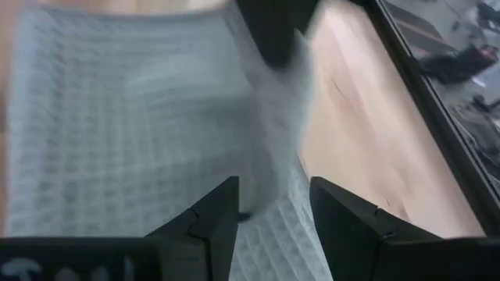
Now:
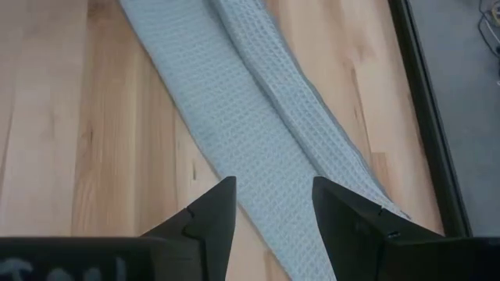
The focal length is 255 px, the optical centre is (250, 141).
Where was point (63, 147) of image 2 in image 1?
out of view
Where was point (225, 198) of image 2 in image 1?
on the gripper
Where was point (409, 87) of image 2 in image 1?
[485, 231]
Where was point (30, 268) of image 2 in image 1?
on the gripper
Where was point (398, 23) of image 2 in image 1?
[439, 132]
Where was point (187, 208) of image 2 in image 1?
on the gripper
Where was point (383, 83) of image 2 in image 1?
[450, 228]
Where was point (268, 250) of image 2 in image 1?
out of view
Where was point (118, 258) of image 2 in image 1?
on the gripper
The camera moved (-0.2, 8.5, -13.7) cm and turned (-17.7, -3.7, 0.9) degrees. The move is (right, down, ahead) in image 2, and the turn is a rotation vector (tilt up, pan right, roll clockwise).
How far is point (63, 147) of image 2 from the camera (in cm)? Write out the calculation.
Same point in image 1: out of view, so can't triangulate
Depth ≈ 20.0 cm
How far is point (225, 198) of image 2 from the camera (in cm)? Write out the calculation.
Same point in image 1: it moves with the camera, so can't triangulate
Depth ≈ 8.1 cm
